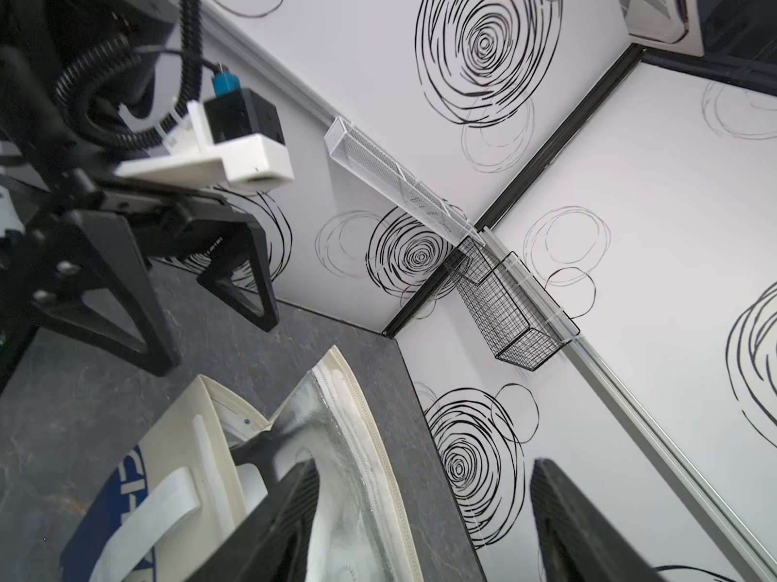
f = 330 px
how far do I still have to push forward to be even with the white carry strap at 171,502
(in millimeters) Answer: 62 millimeters
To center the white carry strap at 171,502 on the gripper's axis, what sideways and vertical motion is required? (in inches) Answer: Left: 6.3 inches, then down: 4.5 inches
